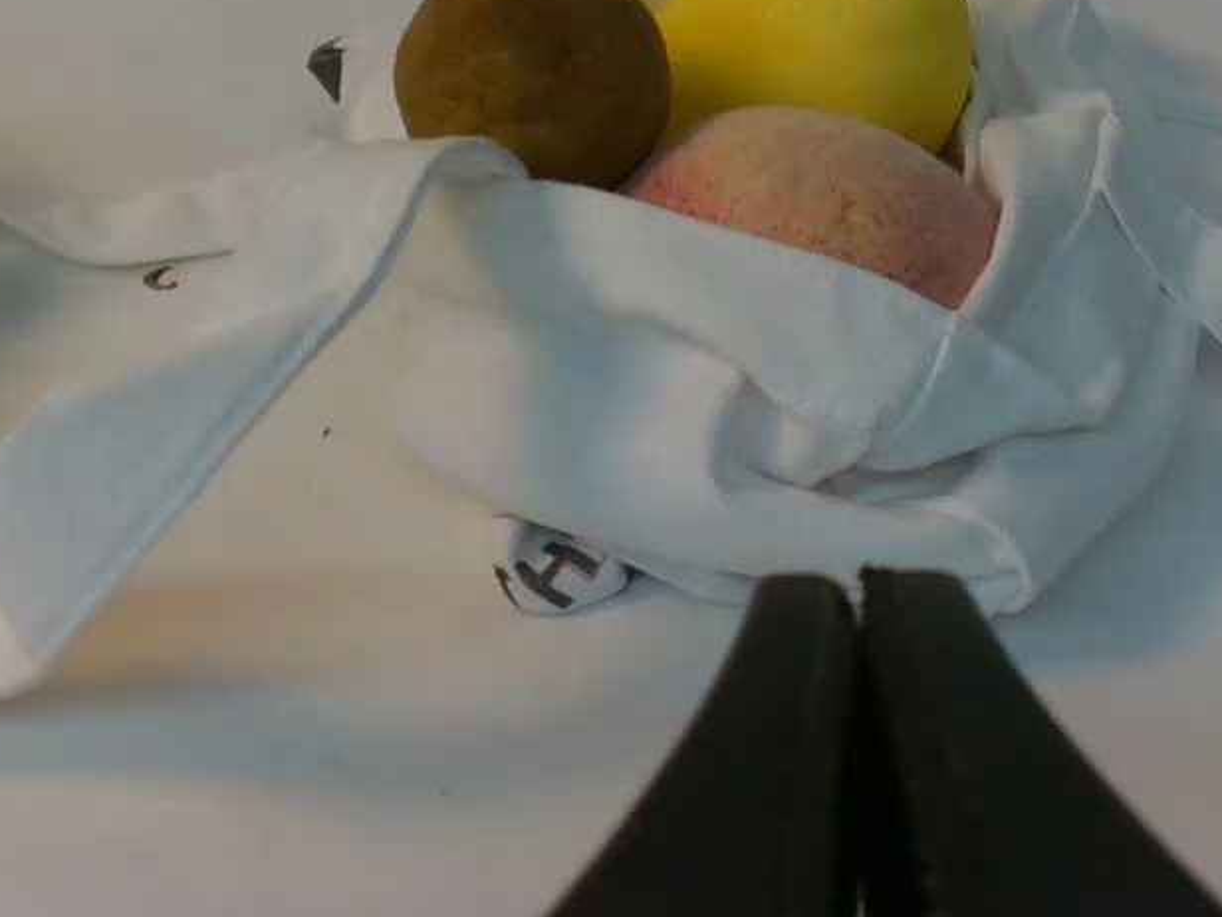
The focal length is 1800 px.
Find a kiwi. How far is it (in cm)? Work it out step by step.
Location: (528, 66)
Endpoints: (412, 16), (670, 103)
Apparent size = sqrt((670 - 412)^2 + (103 - 16)^2) = 272 px
Real size: about 5.1 cm
Distance from the camera = focal length * real size / apparent size = 1800 * 5.1 / 272 = 33.8 cm
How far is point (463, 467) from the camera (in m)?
0.319
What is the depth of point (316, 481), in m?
0.368
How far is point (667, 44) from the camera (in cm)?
38.1
